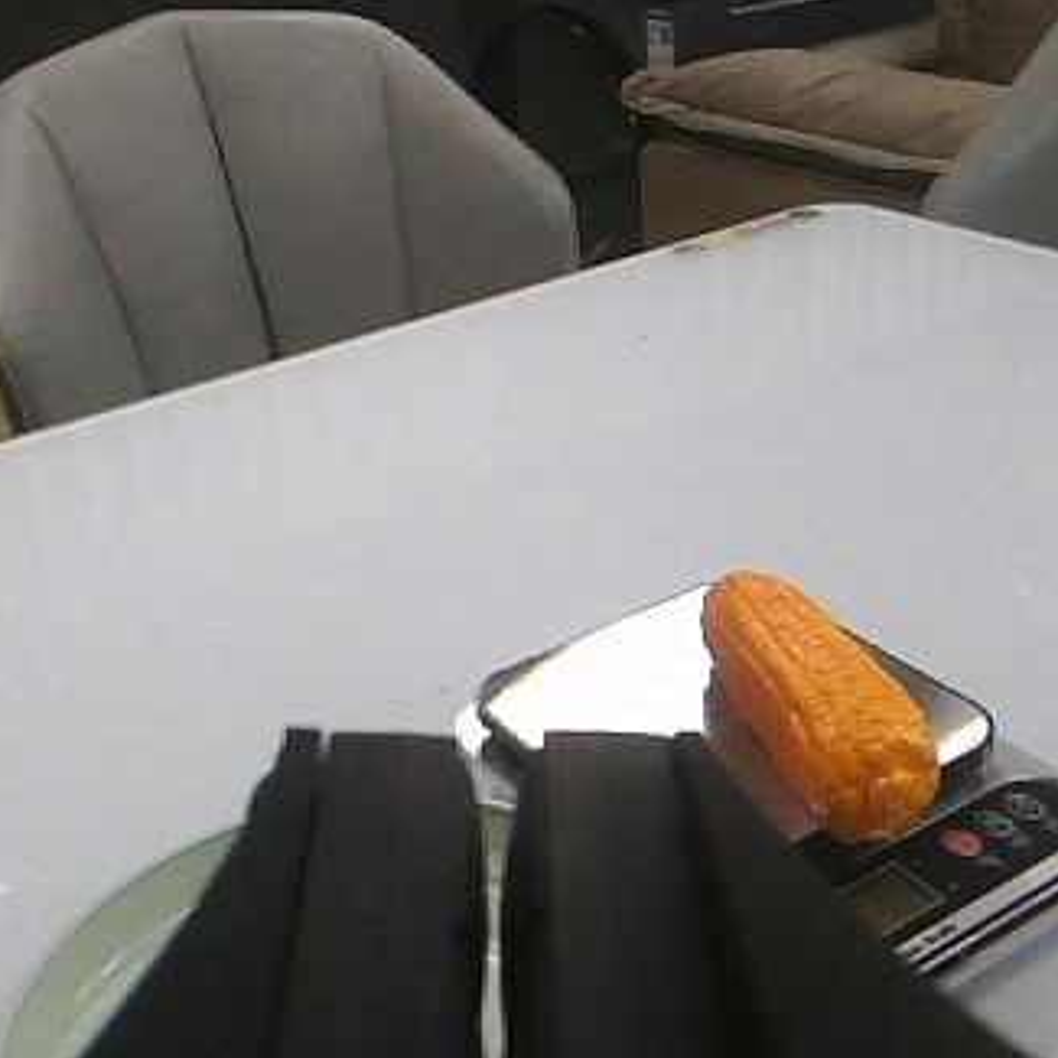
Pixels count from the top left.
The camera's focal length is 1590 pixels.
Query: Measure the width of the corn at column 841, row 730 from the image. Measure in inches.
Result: 1.7 inches
